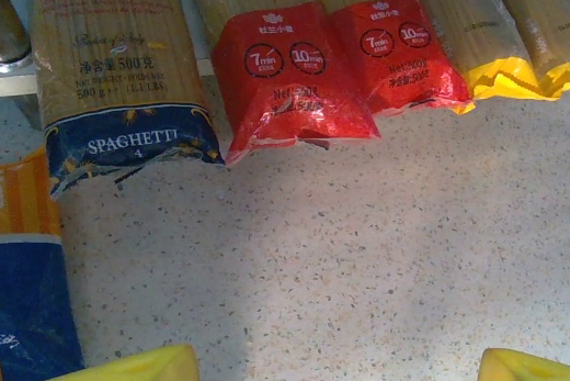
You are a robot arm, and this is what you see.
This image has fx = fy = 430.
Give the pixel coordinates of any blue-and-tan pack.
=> (118, 60)
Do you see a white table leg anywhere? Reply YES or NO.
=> NO.
